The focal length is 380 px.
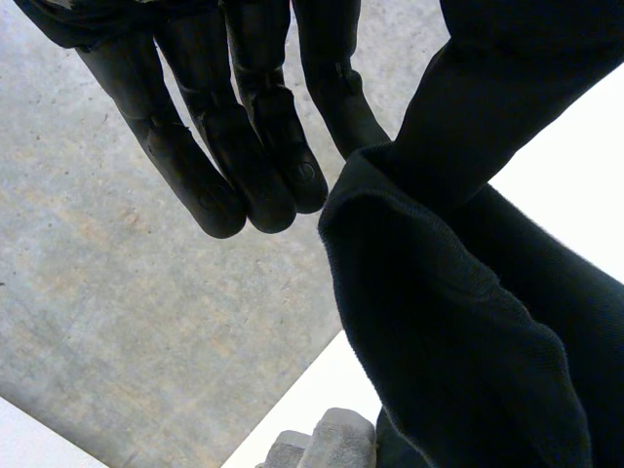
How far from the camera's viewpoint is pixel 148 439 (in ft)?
2.112

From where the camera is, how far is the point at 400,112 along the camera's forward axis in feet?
2.422

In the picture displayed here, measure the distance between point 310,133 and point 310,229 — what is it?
17.4cm

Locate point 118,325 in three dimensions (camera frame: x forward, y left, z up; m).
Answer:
(0.615, 0.314, -0.142)

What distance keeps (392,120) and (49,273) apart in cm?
64.1

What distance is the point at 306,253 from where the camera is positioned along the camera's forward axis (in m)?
0.702

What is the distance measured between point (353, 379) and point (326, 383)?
67 mm

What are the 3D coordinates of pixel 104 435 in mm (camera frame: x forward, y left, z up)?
(622, 342, -326)

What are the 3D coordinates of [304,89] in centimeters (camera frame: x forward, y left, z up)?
(67.9, 1.5, 26.3)

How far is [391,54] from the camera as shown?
2.374 ft

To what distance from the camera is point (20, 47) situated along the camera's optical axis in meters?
0.548

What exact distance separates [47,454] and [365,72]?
2.697 feet

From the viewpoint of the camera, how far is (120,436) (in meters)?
0.630

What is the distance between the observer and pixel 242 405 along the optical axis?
689mm

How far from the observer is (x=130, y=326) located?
0.620 metres

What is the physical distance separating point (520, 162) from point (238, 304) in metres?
0.585

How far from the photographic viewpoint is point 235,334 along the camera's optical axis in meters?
0.674

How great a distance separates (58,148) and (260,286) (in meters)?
0.381
